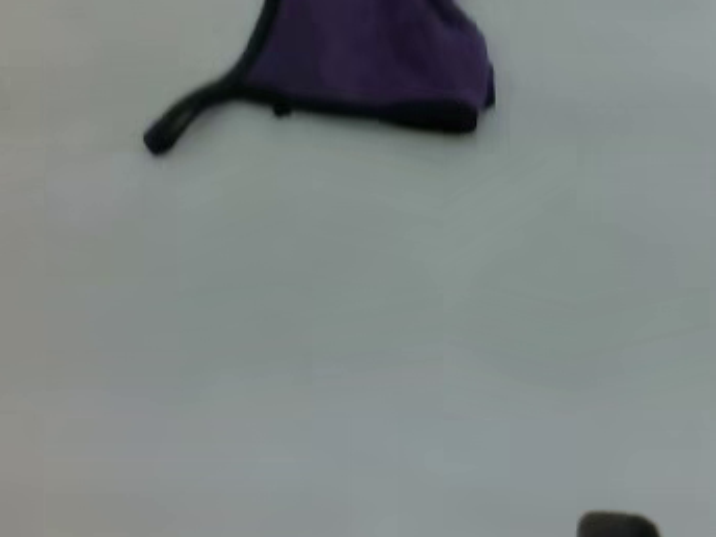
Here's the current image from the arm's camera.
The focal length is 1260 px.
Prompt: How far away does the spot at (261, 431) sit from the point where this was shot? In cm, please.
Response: around 48 cm

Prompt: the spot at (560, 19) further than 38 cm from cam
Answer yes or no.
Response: yes

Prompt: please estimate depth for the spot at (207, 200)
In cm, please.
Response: around 52 cm

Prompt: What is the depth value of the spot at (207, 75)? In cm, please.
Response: around 55 cm

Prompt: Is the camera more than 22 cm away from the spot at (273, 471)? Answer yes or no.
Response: yes

